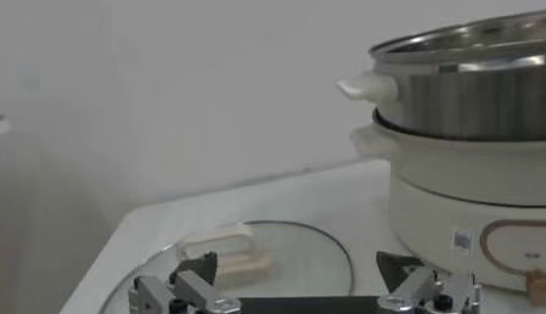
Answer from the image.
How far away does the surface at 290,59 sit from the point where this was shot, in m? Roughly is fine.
It's roughly 0.69 m from the lens.

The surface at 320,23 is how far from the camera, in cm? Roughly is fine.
The surface at 320,23 sits about 68 cm away.

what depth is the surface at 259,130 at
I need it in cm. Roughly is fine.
I'd estimate 73 cm.

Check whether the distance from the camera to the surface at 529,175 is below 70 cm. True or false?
true

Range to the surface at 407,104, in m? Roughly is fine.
Looks like 0.36 m.

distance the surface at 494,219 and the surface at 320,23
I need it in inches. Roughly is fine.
Approximately 18 in.

